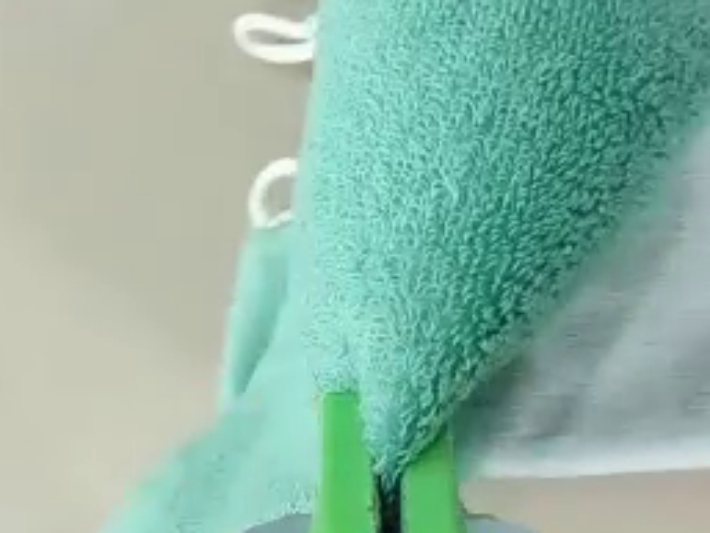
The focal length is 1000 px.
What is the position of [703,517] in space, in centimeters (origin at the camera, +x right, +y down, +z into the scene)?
(10.9, 8.0, 29.8)

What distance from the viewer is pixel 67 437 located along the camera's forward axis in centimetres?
45.3

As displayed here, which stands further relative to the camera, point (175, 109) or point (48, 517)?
point (48, 517)

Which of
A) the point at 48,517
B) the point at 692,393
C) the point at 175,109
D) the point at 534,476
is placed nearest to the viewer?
the point at 692,393

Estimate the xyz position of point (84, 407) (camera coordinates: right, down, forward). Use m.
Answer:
(-0.122, 0.065, 0.441)

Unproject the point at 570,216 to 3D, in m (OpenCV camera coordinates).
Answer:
(0.030, -0.007, 0.136)

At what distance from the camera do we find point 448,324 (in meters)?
0.14

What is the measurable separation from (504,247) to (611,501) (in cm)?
20.6

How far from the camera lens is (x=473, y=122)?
0.14 meters

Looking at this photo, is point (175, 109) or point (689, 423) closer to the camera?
point (689, 423)

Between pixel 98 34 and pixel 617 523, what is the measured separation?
0.881 feet

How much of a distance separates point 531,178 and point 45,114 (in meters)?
0.32

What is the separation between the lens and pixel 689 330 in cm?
27.1

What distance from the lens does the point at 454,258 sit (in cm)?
13.5

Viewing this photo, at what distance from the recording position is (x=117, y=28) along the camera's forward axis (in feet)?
1.25

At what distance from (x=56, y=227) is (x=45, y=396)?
0.09 meters

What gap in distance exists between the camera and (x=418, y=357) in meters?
0.14

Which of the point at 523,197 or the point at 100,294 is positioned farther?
the point at 100,294

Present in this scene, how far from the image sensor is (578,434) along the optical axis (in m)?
0.30

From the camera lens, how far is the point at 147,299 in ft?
1.32

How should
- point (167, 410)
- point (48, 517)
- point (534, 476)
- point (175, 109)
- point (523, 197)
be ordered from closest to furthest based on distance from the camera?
point (523, 197), point (534, 476), point (175, 109), point (167, 410), point (48, 517)

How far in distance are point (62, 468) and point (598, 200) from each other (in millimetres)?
383

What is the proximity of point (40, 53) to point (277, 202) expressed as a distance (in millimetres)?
136
